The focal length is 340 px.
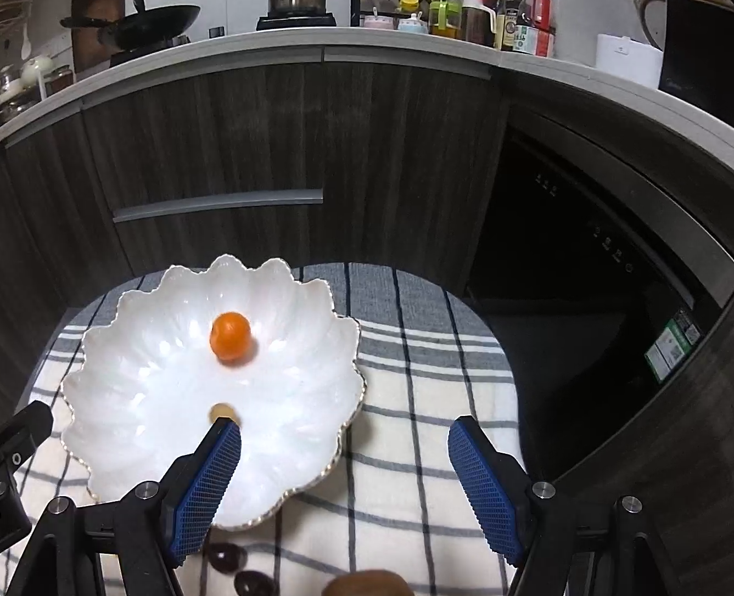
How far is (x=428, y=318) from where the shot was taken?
0.404m

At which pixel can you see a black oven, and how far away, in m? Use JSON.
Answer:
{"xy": [585, 281], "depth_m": 0.449}

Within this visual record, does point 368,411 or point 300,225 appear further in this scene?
point 300,225

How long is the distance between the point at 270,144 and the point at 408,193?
1.129ft

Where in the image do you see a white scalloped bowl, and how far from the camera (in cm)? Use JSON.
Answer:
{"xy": [130, 391], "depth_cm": 27.7}

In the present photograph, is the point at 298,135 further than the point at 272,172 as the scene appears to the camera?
No

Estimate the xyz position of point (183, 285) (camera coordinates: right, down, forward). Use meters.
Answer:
(-0.205, -0.018, 0.342)

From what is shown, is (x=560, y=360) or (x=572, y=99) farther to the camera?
(x=560, y=360)

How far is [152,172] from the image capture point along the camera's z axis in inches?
26.50

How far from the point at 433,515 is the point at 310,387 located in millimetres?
162

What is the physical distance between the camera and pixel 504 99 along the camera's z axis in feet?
2.056

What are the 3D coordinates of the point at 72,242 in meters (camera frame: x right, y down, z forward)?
(-0.892, -0.200, 0.737)

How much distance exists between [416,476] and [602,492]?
1.121 feet

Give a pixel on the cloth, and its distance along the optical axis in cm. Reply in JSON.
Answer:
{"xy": [421, 391], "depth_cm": 32.7}

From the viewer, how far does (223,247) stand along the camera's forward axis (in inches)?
33.36

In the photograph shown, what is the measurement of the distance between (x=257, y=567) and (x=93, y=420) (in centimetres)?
19.9

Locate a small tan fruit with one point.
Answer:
(222,412)

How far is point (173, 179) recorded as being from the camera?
69.8cm

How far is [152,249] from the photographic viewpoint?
2.672 feet

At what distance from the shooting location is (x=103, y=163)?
2.025 ft

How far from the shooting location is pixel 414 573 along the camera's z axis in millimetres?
194
